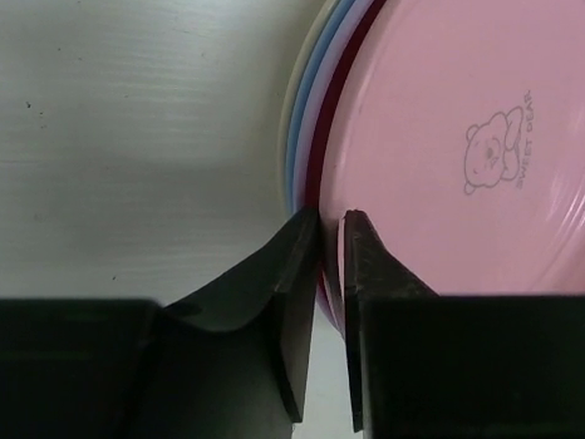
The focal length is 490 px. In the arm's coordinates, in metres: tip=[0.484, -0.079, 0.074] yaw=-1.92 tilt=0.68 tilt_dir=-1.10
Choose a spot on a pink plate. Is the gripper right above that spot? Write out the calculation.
Pink plate: at (493, 136)
Spot straight below the gripper: (273, 162)
Offset right in the image ≈ 0.094 m
Offset up in the image ≈ 0.001 m
Image right, in the arm's axes = (cos(yaw), sin(yaw)) = (cos(-1.92), sin(-1.92)) = (-0.342, -0.940)
Image up, in the arm's axes = (-sin(yaw), cos(yaw)) = (0.940, -0.342)
Move = offset right × image right + offset up × image up = 0.094 × (-0.342, -0.940) + 0.001 × (0.940, -0.342) = (-0.031, -0.089) m
New position = tip + move = (0.484, -0.079) + (-0.031, -0.089) = (0.453, -0.168) m
Distance to move = √((-0.031)² + (-0.089)²) = 0.094 m
Lined up (within 0.02 m)? 0.094 ≥ 0.02, so no
